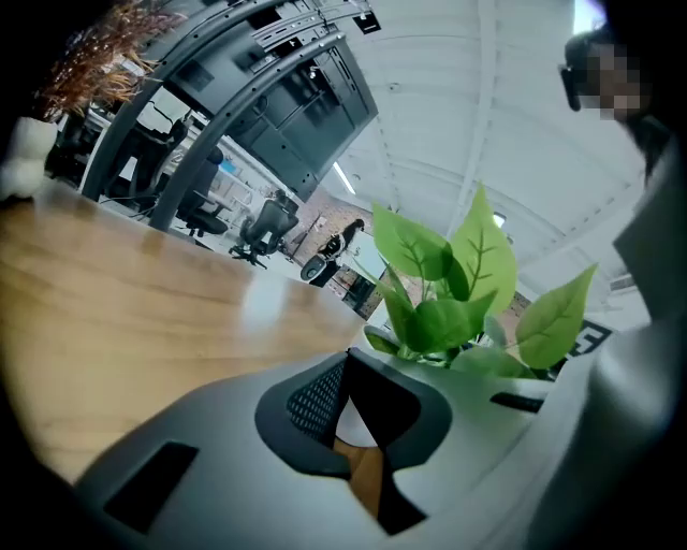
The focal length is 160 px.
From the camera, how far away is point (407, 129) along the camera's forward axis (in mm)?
1765

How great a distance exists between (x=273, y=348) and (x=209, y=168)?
79.14 inches

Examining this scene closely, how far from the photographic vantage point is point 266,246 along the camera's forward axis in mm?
2060

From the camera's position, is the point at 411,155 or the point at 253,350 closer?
the point at 253,350

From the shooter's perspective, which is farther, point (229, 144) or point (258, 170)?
point (258, 170)

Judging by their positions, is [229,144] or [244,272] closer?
[244,272]

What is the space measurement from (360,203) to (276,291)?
4237mm

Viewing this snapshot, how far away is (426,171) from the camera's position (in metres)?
2.251

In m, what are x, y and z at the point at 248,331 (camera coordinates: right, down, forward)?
(-0.109, 0.065, 0.162)

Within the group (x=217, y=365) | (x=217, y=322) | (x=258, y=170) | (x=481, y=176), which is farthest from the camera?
(x=258, y=170)

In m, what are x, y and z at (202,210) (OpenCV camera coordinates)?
(-1.525, -0.687, 1.345)

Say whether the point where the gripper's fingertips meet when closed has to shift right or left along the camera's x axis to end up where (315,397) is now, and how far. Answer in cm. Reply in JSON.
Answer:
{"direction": "left", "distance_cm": 2.3}

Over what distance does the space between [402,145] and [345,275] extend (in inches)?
102.99

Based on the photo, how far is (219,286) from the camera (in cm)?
19.4

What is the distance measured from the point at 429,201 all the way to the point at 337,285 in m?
2.564

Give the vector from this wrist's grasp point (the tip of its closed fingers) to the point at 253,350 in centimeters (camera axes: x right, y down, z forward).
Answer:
(-10.0, 2.4, 3.3)

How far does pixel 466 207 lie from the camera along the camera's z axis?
2345 millimetres

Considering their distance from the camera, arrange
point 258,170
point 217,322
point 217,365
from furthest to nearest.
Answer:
point 258,170 > point 217,322 > point 217,365

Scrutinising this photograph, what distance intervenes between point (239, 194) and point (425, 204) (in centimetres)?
353.6

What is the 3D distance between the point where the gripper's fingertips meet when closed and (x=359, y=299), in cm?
330.2

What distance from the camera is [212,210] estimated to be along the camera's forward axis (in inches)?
58.59

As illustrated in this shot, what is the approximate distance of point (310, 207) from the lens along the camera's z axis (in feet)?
13.592

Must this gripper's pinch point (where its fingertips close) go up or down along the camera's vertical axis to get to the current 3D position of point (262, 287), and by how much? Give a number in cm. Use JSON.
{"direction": "up", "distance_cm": 2.9}

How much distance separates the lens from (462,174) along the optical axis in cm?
186.2

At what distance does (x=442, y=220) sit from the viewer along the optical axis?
309.6 cm

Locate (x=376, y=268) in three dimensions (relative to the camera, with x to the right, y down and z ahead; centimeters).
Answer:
(63.6, -12.4, 326.3)

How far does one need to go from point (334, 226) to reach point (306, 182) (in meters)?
3.616
